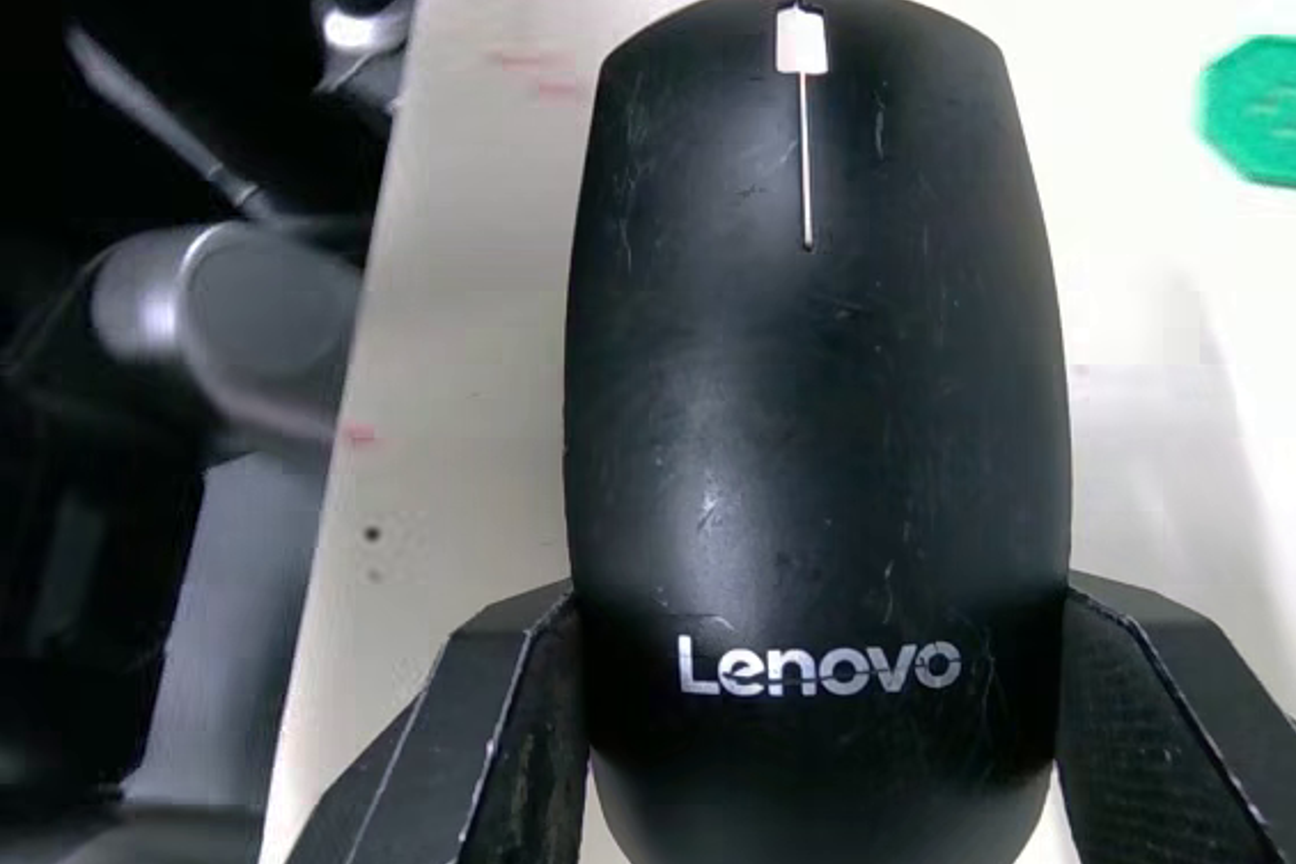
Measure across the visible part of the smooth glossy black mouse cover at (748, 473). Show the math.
True span: about 5.2 cm
Edges: (567, 473), (1067, 473)
Span in the image = 1067 - 567 = 500 px
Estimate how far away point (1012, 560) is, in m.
0.085
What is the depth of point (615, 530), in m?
0.088
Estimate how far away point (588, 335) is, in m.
0.096
